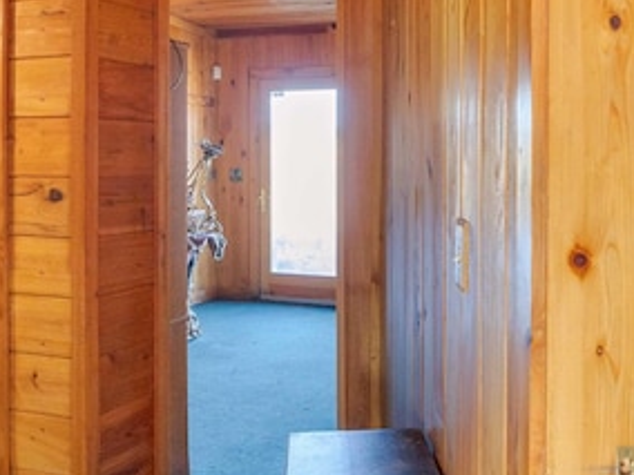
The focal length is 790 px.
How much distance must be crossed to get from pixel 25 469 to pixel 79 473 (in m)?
0.20

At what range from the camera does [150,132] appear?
8.40 feet

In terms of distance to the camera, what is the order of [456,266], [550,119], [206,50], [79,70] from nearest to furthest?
1. [550,119]
2. [456,266]
3. [79,70]
4. [206,50]

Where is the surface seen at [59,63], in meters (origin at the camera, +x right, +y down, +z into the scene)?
(-0.76, -0.51, 2.24)

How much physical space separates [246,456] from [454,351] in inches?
79.4

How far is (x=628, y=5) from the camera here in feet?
3.89

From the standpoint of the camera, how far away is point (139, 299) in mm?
2534

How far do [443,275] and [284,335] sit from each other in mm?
4299

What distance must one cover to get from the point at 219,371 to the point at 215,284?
270cm

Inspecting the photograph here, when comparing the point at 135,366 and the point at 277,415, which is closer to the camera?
the point at 135,366

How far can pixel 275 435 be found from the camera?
12.6 ft

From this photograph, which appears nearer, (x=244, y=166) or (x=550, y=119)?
(x=550, y=119)

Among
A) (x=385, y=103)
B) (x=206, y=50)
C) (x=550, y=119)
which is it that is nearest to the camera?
(x=550, y=119)

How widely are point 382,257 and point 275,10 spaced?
387 centimetres

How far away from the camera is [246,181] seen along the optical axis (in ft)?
25.0

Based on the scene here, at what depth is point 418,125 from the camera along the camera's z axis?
224cm

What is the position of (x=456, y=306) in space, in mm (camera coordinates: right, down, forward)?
(289, 145, 1744)

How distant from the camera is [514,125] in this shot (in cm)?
127

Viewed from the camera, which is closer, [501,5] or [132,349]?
[501,5]

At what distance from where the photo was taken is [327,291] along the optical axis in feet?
24.4

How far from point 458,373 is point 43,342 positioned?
4.13 ft

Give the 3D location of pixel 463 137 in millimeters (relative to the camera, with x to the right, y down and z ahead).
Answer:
(293, -207, 1671)

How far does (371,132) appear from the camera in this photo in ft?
10.5
